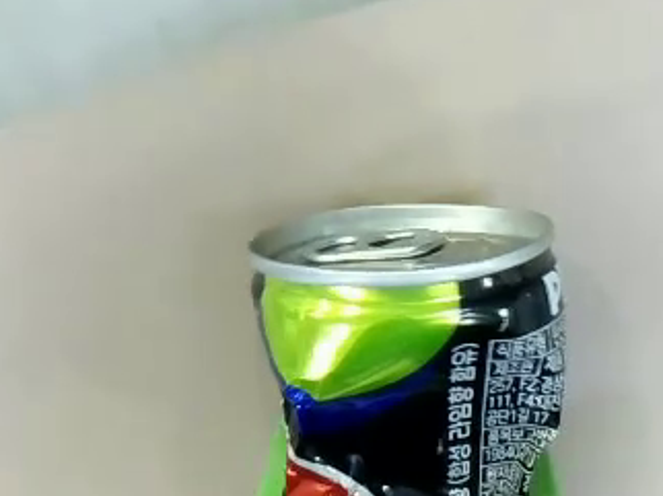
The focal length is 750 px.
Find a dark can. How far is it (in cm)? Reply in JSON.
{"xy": [408, 315], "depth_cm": 10.7}
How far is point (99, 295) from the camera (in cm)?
16.2
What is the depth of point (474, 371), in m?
0.108
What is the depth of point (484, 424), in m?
0.110
